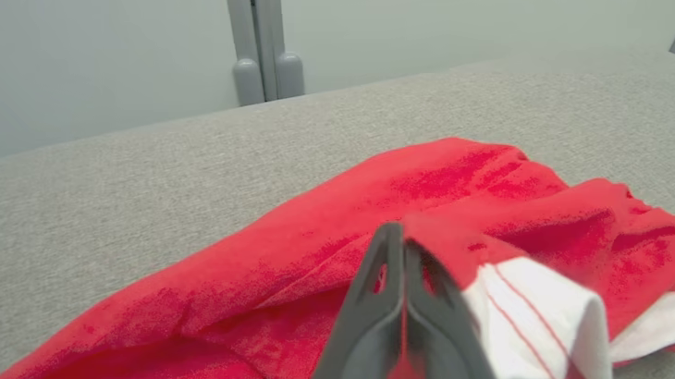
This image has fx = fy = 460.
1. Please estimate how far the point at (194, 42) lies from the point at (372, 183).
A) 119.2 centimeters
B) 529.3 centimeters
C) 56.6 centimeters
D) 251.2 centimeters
C)
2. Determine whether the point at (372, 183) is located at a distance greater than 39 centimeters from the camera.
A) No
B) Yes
A)
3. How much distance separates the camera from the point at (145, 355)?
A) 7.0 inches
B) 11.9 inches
A)
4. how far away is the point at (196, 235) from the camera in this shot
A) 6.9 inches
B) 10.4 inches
B)
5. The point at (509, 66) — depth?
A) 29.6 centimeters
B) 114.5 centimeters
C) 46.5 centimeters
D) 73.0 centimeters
C)
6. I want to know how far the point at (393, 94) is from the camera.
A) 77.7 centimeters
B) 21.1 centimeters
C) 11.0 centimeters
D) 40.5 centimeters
D)
